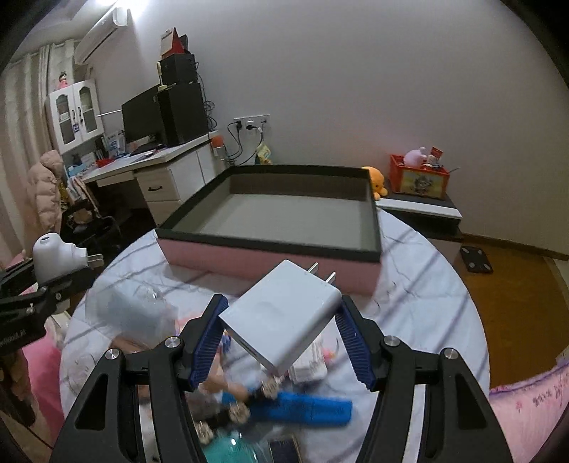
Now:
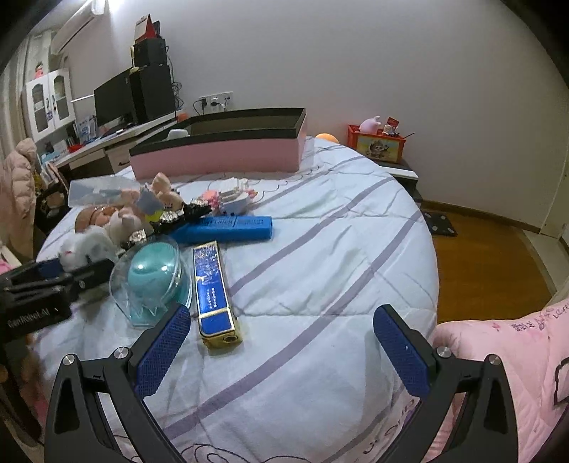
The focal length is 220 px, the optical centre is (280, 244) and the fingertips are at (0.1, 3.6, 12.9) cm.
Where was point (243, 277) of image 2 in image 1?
out of view
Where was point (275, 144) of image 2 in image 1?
[353, 269]
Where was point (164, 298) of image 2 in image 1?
out of view
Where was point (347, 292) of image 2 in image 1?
out of view
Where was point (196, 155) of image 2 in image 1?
[247, 264]
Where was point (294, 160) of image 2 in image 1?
[372, 284]
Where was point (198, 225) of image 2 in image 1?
[269, 407]
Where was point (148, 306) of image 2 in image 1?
out of view
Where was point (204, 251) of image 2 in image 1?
[281, 447]
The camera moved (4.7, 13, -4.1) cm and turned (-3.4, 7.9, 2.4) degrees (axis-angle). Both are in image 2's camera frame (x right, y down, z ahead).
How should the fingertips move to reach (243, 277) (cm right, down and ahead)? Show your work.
Same point in image 1: out of view, so can't triangulate
Depth by eye ≈ 14.6 cm
Right of the camera = (x − centre x) × depth / focal length = (243 − 280) × 14.6 / 220 = -2.5 cm
Down from the camera = (y − centre y) × depth / focal length = (277 − 244) × 14.6 / 220 = 2.2 cm
From the fingertips = (right, down, depth) − fingertips = (-2.5, 2.2, 14.6) − (0.1, 3.6, 12.9) = (-2.6, -1.4, 1.7) cm
Between the fingers? no
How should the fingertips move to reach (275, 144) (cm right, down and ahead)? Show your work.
Same point in image 1: (353, 269)
Lens distortion: too large to triangulate
Depth by eye ≈ 24.9 cm
Right of the camera ≈ -0.5 cm
Down from the camera ≈ -12.2 cm
From the fingertips = (right, down, depth) − fingertips = (-0.5, -12.2, 24.9) − (0.1, 3.6, 12.9) = (-0.6, -15.8, 12.0) cm
Between the fingers? no
